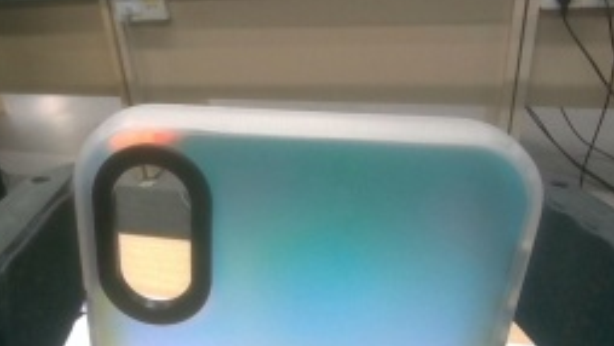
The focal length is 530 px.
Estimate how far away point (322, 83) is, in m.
1.587
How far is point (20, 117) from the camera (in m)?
2.645
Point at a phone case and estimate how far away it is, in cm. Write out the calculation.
Pixel: (325, 342)
Edge pixels: (85, 275), (520, 275)
Size in pixels = 520 - 85 = 435 px
Real size ≈ 6.7 cm
Depth = focal length · real size / size in pixels = 530 · 6.7 / 435 = 8.2 cm
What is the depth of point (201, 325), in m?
0.084
